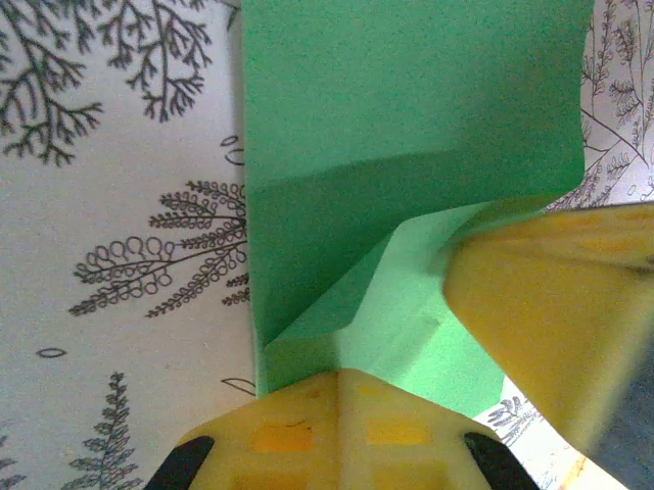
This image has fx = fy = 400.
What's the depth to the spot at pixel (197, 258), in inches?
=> about 2.5 inches
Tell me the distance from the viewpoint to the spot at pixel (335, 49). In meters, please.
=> about 0.065 meters
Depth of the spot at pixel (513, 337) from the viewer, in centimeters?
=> about 7.6 centimeters
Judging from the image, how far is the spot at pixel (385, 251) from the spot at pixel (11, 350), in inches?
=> about 2.6 inches
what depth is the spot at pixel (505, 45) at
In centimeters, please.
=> about 8.8 centimeters
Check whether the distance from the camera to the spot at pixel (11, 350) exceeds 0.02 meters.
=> yes
